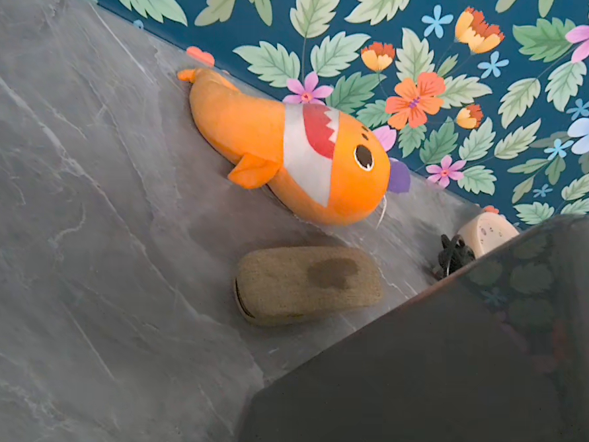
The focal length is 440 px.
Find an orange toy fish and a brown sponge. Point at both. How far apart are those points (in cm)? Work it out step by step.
Orange toy fish: pixel (303, 150), depth ≈ 39.0 cm
Brown sponge: pixel (294, 285), depth ≈ 37.6 cm
Difference across the image ≈ 11.1 cm
Depth difference = 39.0 − 37.6 = 1.4 cm
Distance = √(difference across the image² + depth difference²) = √(11.1² + 1.4²) = 11.2 cm
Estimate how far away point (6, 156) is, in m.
0.326
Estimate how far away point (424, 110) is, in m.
0.585
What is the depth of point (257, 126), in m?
0.395
